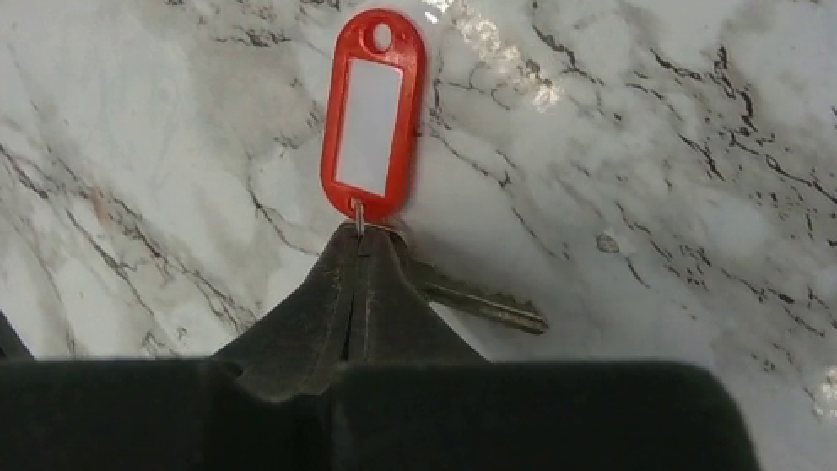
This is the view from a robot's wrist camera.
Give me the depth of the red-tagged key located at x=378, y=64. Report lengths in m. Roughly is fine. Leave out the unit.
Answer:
0.15
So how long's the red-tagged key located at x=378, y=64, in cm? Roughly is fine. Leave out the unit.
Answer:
4
